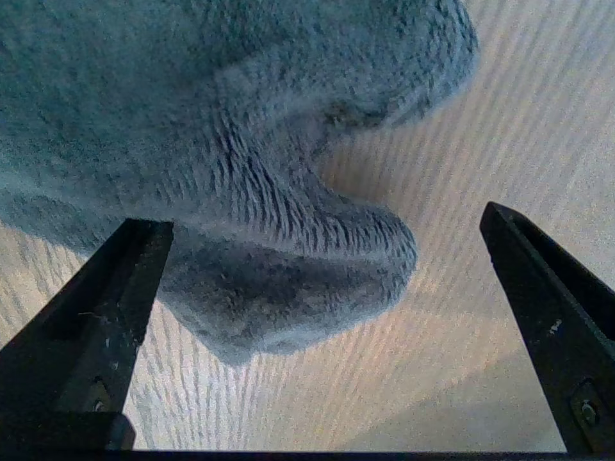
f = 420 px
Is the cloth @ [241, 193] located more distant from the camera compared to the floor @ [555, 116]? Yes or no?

no

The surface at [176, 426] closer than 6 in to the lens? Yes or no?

no

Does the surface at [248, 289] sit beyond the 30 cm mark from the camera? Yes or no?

no

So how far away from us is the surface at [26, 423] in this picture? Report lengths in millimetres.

60

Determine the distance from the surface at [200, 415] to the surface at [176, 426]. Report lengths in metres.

0.018

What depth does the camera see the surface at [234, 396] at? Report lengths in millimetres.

228

